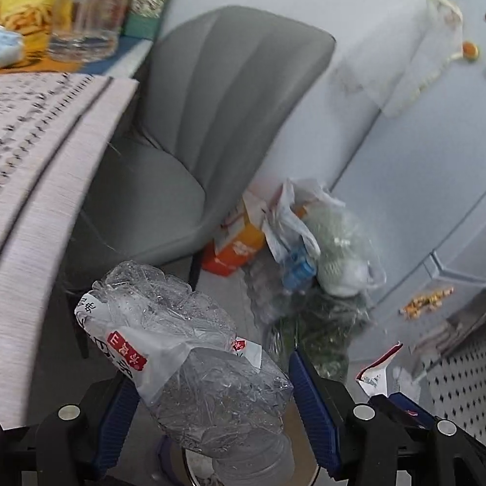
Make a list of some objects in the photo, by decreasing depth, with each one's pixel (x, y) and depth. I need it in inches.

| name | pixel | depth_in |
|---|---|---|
| orange cardboard box | [240, 237] | 38.6 |
| gray chair | [219, 89] | 23.9 |

